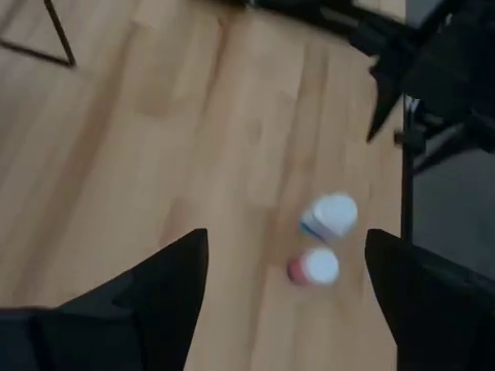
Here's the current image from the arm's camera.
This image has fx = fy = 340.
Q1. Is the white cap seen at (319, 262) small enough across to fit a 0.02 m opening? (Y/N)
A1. N.

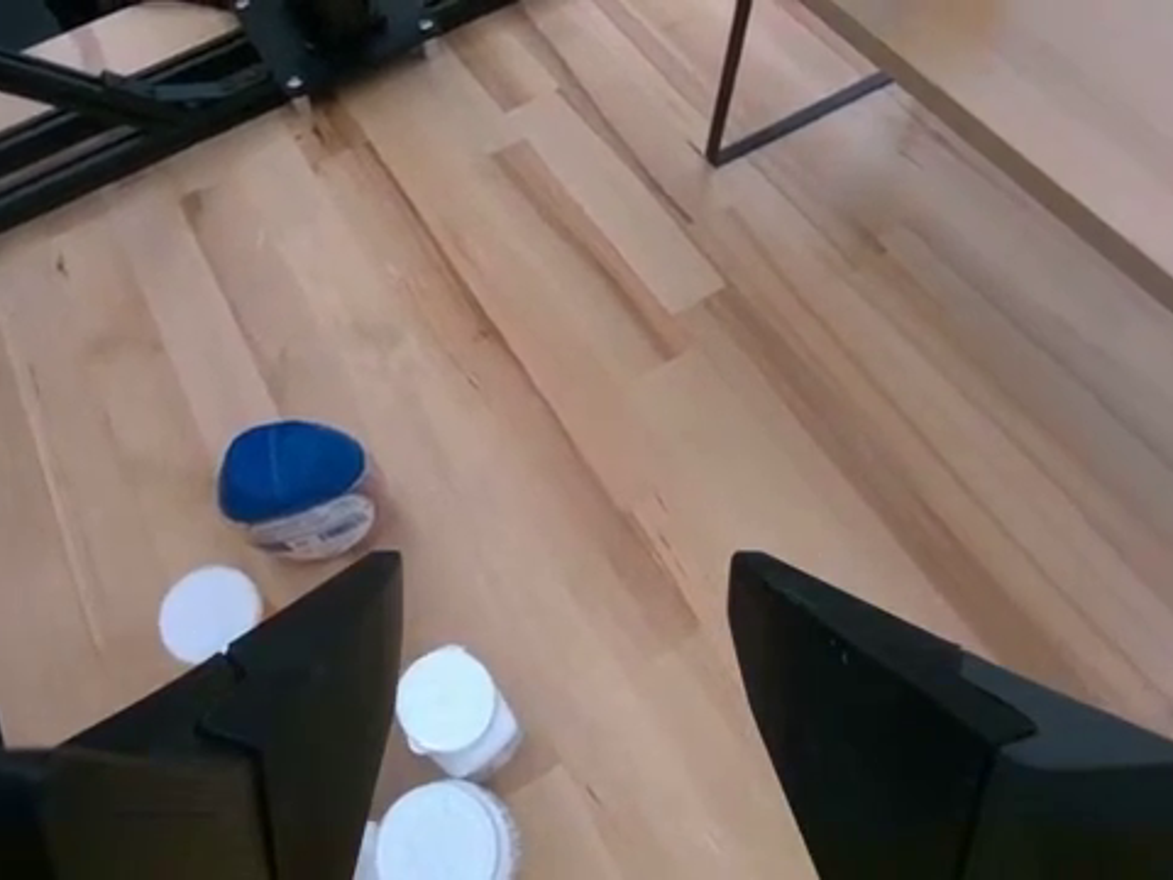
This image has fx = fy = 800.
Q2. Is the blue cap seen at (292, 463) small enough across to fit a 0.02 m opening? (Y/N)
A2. N.

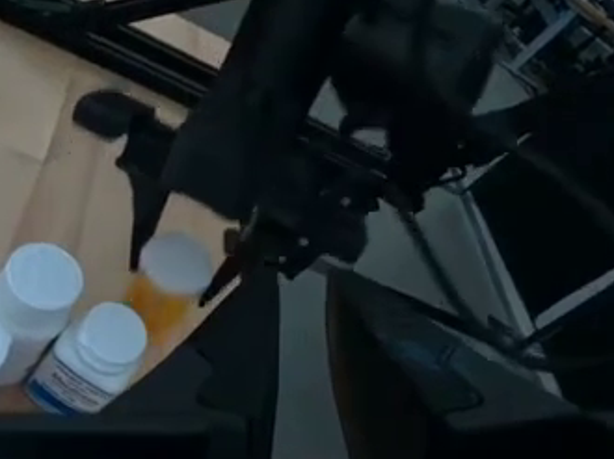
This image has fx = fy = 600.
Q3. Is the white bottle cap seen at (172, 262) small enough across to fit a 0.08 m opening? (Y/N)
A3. Y.

